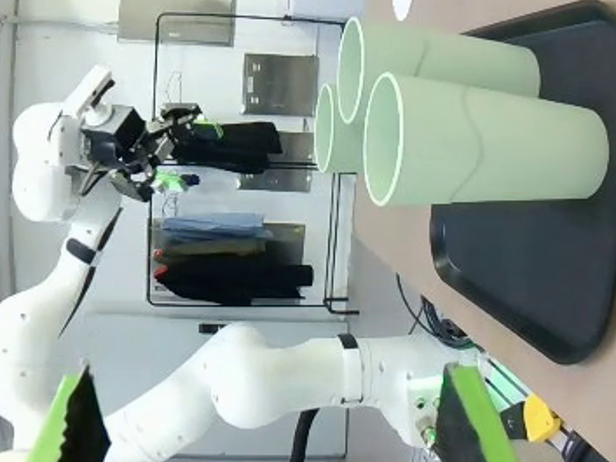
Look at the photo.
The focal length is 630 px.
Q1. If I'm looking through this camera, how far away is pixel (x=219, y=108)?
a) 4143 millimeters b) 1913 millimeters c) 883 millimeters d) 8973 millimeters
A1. a

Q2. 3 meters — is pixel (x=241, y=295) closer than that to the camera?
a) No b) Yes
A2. a

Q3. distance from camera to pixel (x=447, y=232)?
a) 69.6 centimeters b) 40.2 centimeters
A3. a

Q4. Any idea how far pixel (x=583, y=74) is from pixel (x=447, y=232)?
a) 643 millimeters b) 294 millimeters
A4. b

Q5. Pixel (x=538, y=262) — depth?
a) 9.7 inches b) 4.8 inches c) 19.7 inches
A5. c

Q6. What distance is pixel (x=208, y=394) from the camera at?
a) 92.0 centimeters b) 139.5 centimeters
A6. a

